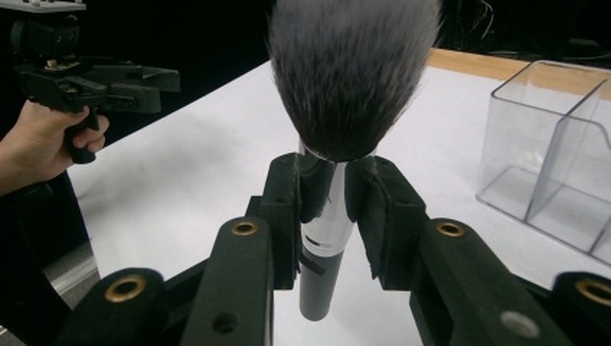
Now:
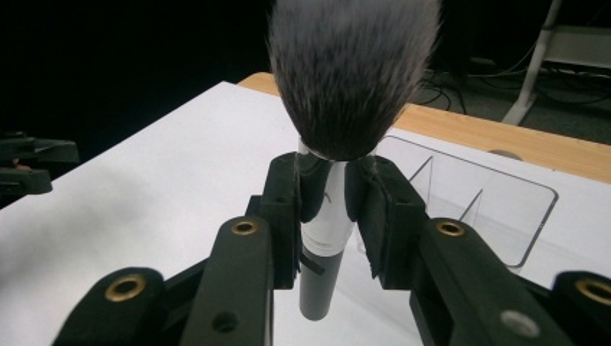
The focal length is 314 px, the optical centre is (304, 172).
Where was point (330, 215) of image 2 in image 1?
moved
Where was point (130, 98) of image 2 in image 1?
[206, 68]
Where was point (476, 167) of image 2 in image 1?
out of view
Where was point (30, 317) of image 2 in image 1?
[133, 239]
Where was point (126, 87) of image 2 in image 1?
[203, 56]
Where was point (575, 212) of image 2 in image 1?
out of view
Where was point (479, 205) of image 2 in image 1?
out of view
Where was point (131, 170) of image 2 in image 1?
[218, 119]
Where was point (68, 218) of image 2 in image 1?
[161, 158]
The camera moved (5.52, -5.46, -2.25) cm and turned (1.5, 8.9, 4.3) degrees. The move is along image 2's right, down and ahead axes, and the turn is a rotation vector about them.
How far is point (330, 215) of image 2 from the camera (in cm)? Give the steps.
Same point in image 1: it moved, so can't triangulate
Depth ≈ 9.4 cm
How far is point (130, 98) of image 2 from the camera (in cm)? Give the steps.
Same point in image 1: (206, 68)
Lens distortion: small
Corrected for the turn = (206, 68) rotated by (-1.5, -8.9, -4.3) degrees = (143, 80)
Disparity in y = 80 - 98 = -18 px
Pixels from centre = 80 - 172 = -92 px
Depth = (focal length × move down - pixels from centre × move ahead) / disparity = (314 × (-5.46) - (-92) × (-2.25)) / (-18) = (-1714.44 - 207) / (-18) = -1921.44 / (-18) = 106.7 cm
